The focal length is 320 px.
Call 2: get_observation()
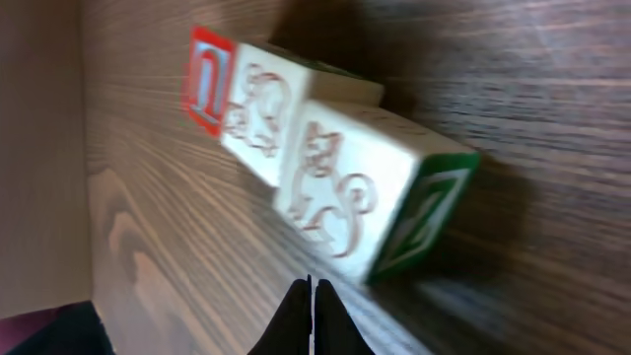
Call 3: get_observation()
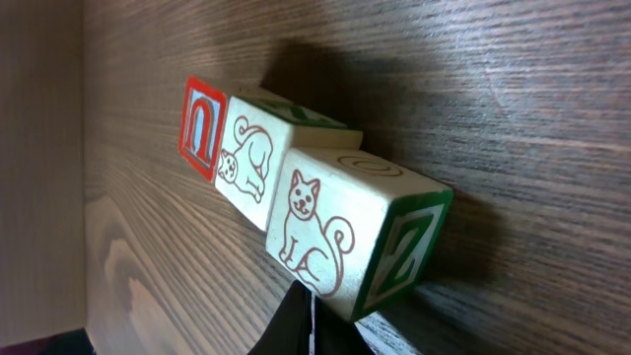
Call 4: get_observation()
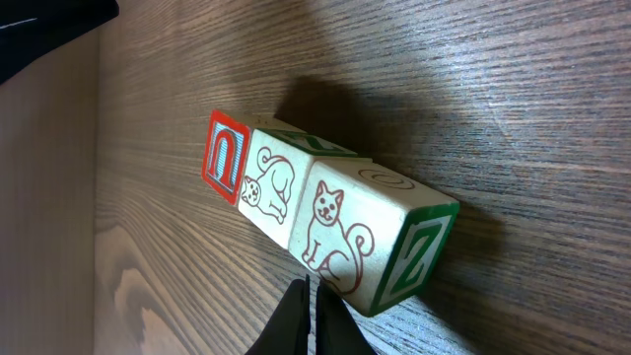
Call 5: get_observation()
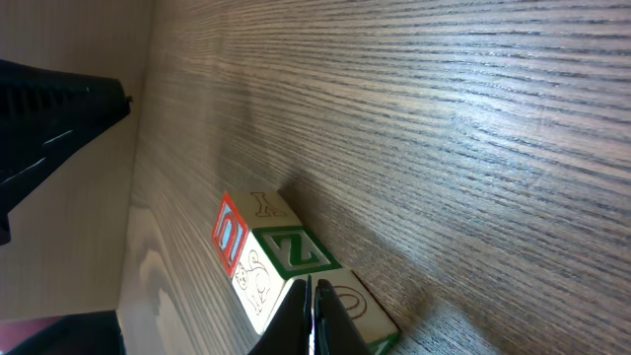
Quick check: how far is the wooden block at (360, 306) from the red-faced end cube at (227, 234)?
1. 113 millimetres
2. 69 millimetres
2. 69 millimetres
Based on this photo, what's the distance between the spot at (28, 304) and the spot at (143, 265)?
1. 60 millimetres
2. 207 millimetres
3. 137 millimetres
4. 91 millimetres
2. 207 millimetres
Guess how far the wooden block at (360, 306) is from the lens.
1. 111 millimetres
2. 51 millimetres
1. 111 millimetres
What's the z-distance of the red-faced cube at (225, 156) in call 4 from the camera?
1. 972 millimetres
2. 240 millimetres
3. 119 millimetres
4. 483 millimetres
3. 119 millimetres
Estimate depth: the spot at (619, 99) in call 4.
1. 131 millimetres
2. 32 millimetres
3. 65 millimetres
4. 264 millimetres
3. 65 millimetres
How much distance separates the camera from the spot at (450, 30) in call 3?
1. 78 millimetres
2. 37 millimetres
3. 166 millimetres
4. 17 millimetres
1. 78 millimetres
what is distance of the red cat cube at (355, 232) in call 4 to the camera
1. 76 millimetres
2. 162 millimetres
1. 76 millimetres
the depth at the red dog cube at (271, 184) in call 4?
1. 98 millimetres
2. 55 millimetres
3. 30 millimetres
1. 98 millimetres
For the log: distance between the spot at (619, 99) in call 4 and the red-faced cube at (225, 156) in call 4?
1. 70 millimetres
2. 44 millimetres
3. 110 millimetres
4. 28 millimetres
3. 110 millimetres
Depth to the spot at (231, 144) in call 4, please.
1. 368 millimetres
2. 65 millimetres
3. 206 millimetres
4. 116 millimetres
4. 116 millimetres
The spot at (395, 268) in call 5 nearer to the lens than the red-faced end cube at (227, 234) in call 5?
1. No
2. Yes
2. Yes
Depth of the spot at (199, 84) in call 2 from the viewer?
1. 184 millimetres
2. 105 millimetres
2. 105 millimetres
